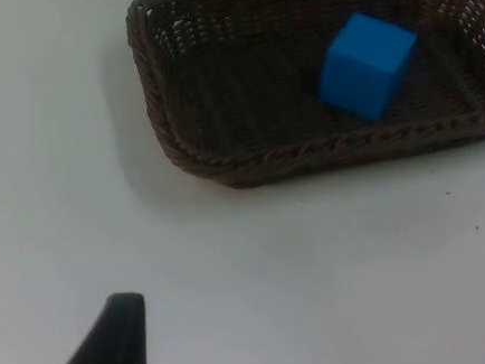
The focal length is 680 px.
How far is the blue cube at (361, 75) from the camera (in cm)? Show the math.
True span ≈ 6.9 cm
Edges: (348, 109), (383, 21)
Span in the image = √((383 - 348)² + (109 - 21)²) = 95 px
Distance from the camera = focal length × true span / span in the image = 680 × 6.9 / 95 = 49.4 cm
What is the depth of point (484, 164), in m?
0.503
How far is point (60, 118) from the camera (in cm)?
54.6
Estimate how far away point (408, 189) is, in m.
0.490
